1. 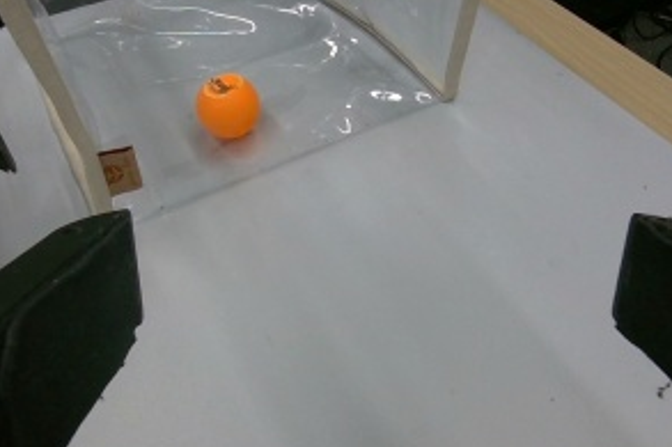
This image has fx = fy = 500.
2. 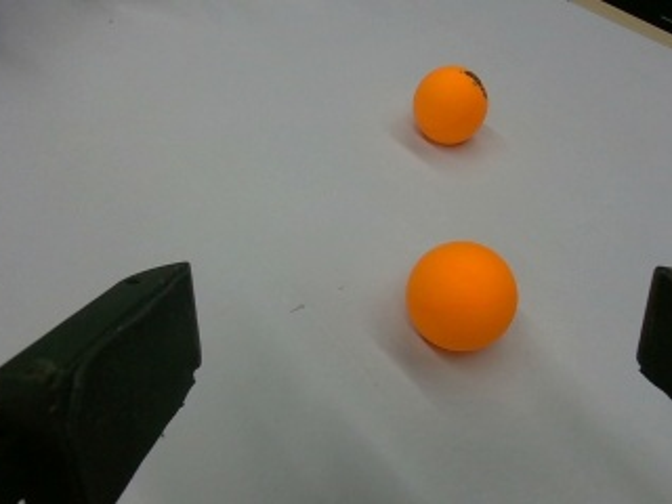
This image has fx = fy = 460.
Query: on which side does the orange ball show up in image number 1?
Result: Left
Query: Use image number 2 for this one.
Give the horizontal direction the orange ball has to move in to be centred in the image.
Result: Left
